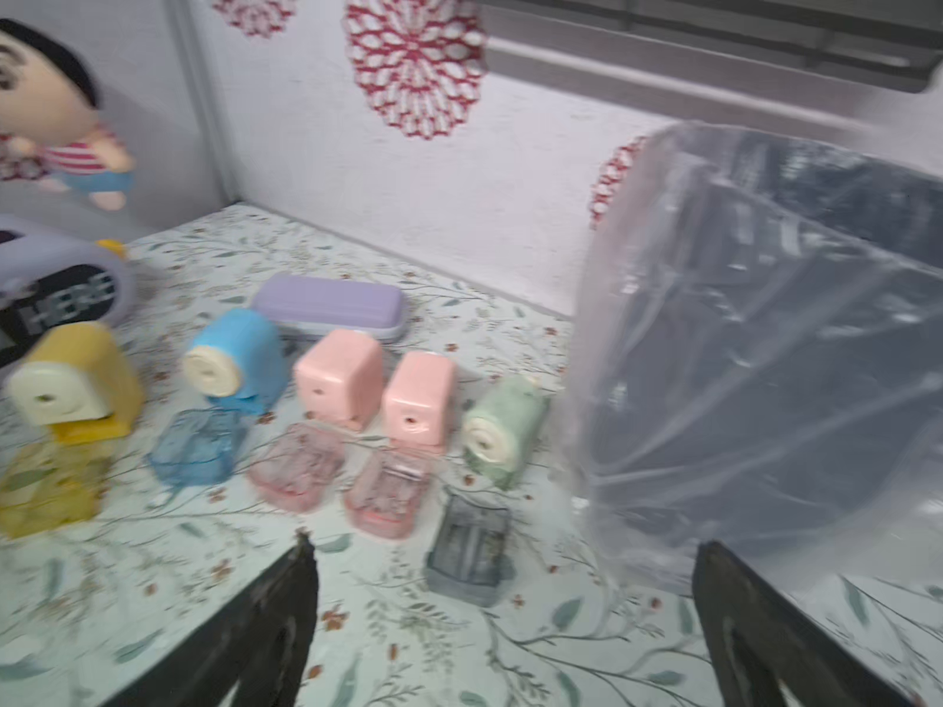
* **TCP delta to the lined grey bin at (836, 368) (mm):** right by 139, up by 5, forward by 86
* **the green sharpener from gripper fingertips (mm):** 224
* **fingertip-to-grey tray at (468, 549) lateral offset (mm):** left by 36
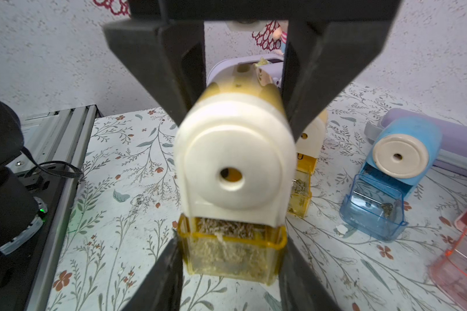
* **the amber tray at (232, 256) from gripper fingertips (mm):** 5
